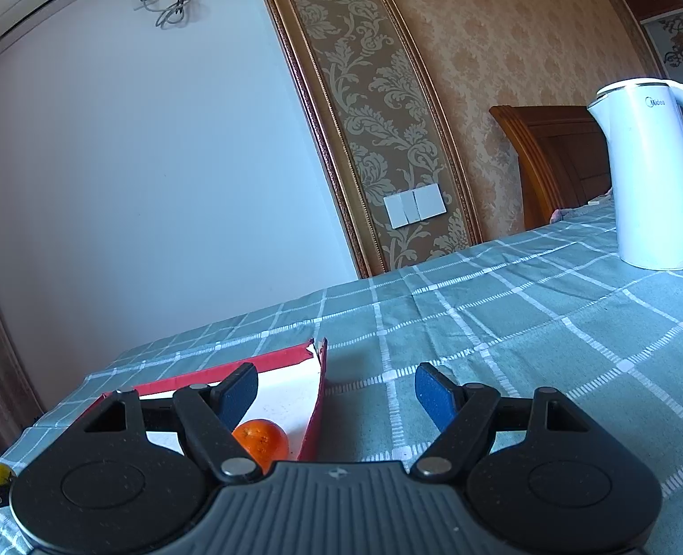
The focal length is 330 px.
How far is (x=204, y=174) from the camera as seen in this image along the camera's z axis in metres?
0.808

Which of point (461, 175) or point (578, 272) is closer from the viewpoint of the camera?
point (578, 272)

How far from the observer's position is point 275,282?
882 mm

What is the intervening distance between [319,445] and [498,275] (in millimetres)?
335

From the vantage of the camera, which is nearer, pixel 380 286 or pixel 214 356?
pixel 214 356

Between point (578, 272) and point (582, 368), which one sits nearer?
point (582, 368)

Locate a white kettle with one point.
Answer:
[648, 174]

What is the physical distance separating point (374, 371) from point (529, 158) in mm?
919

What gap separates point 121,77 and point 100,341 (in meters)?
0.812

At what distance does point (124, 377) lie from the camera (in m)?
0.498

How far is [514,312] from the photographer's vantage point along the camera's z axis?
314 millimetres

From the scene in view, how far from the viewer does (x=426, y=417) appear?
21.2 centimetres

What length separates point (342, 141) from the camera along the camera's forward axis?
80.1 cm

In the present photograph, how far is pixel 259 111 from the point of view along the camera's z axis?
80.2 centimetres

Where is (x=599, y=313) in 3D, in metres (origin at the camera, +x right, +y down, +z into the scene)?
(0.243, 0.031, 0.244)

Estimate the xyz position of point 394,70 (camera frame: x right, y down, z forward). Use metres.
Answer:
(0.153, -0.595, 0.815)

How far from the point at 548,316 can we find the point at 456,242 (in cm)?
65.6

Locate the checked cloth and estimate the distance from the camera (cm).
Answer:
(518, 330), 27.8 cm

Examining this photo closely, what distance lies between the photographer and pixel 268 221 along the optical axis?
33.71 inches

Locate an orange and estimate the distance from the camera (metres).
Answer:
(263, 442), 0.193 metres
